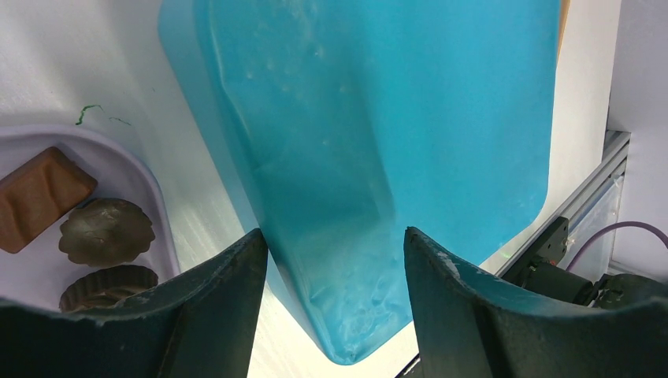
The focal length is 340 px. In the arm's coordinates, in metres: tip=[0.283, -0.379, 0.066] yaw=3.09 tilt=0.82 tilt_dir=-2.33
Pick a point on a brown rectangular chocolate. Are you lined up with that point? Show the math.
Brown rectangular chocolate: pixel (47, 187)
Where the gripper would land if lowered vertically: (334, 232)
Offset right in the picture ≈ -0.096 m
Offset up in the picture ≈ 0.029 m
Picture right, in the arm's axes = (cos(yaw), sin(yaw)) = (cos(3.09), sin(3.09)) = (-0.999, 0.052)
Picture up, in the arm's axes = (-sin(yaw), cos(yaw)) = (-0.052, -0.999)
Move = offset right · picture right + offset up · picture up = -0.096 · (-0.999, 0.052) + 0.029 · (-0.052, -0.999) = (0.094, -0.034) m
Goal = tip + move = (0.283, -0.379) + (0.094, -0.034) = (0.377, -0.413) m
Distance to move = √(0.094² + (-0.034)²) = 0.100 m
Lined up (within 0.02 m)? 0.100 ≥ 0.02, so no
